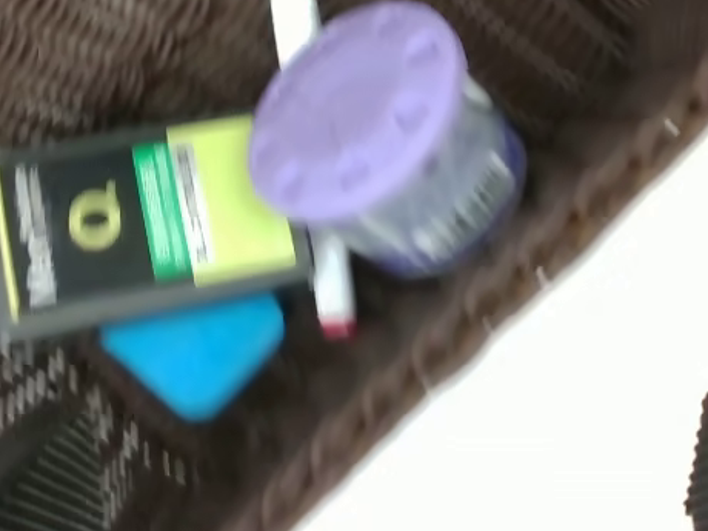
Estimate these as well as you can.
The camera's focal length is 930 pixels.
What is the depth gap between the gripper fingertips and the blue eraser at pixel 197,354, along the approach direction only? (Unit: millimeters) 161 mm
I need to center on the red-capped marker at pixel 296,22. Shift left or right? left
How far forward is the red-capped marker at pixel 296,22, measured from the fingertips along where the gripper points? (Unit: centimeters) 21.2 cm
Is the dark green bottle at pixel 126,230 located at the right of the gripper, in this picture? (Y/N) N
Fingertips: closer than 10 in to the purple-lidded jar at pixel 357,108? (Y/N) Y
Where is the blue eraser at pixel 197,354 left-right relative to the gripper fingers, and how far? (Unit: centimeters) left 5.7 cm
